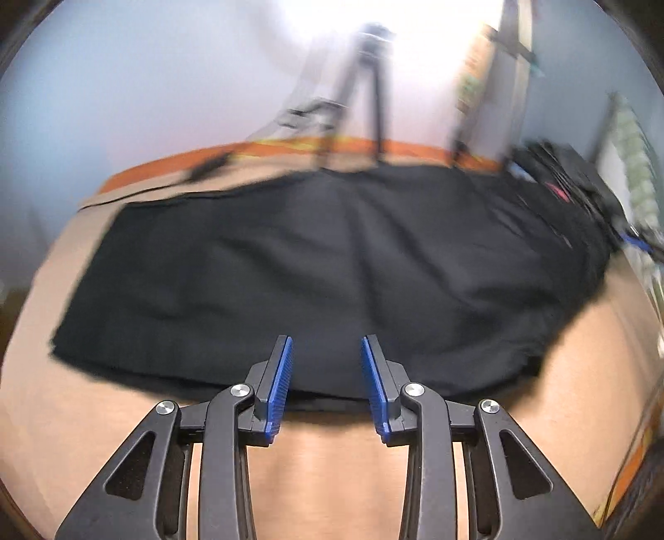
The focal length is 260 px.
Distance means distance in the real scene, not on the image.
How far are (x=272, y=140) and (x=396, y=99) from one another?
0.20m

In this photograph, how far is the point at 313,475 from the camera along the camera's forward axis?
0.10 metres

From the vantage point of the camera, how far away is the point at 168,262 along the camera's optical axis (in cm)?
19.0

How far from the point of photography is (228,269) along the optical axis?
189 mm

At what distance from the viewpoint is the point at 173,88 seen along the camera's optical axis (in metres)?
0.25

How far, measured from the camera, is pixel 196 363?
13.9 cm

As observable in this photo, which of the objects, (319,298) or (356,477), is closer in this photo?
(356,477)

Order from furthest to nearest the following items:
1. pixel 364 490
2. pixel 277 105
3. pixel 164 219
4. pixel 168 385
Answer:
1. pixel 277 105
2. pixel 164 219
3. pixel 168 385
4. pixel 364 490

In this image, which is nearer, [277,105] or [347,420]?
[347,420]

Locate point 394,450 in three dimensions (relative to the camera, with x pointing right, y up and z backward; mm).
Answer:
(35, -94, -114)

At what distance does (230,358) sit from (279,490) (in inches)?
3.30

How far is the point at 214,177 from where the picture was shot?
0.907ft

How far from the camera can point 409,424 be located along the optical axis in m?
0.07

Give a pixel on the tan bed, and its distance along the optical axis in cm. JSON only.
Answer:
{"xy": [323, 469], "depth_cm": 10.7}

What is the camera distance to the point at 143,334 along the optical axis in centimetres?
14.5

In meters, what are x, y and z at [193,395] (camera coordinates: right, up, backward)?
(-0.084, -0.073, -0.131)

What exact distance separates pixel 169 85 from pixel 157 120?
0.06 m

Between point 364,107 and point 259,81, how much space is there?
0.530ft
